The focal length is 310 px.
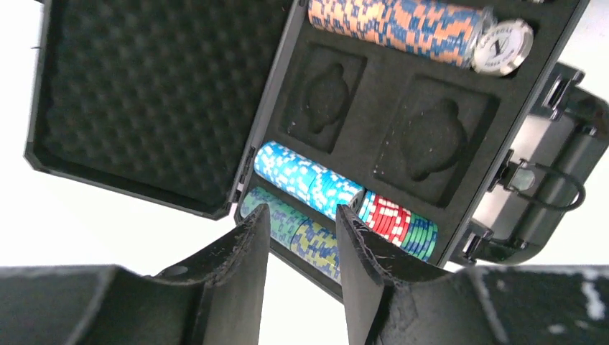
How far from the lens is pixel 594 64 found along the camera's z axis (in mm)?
229

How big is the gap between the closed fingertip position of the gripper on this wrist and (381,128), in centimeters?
13.9

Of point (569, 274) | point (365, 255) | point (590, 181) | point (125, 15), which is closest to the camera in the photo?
point (569, 274)

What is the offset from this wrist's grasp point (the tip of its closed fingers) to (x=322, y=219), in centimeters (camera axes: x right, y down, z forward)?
(1.7, 2.6, 14.2)

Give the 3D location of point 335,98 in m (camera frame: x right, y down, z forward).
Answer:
(0.028, -0.073, 0.298)

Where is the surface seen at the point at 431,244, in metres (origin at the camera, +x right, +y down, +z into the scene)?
(0.095, 0.053, 0.233)

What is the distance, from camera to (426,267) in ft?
0.248

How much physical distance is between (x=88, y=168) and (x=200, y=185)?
0.383ft

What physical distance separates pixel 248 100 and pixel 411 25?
17.4 cm

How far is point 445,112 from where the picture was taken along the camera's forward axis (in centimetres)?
24.8

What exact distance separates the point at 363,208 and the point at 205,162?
0.187m

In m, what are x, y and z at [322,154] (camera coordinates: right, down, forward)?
(0.016, -0.018, 0.288)

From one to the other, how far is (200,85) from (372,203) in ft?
0.695

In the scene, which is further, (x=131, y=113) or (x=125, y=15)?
(x=131, y=113)

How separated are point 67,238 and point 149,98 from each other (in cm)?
30.9

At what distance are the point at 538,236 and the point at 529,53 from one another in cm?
13.5

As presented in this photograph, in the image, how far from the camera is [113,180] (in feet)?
1.084

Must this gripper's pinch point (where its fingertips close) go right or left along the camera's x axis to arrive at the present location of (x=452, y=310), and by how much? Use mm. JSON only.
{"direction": "right", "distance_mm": 19}

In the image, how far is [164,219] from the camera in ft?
1.602

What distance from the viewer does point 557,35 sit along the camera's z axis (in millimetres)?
200

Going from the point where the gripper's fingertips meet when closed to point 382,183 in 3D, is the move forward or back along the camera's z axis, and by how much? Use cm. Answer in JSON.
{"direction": "forward", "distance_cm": 11.2}

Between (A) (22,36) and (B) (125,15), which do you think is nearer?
(B) (125,15)

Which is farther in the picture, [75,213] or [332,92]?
[75,213]

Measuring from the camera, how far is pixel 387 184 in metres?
0.260

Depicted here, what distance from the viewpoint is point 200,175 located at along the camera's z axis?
13.66 inches

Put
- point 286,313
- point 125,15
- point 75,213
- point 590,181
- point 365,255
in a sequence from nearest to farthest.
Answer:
point 365,255, point 590,181, point 125,15, point 286,313, point 75,213

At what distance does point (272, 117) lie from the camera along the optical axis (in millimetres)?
315
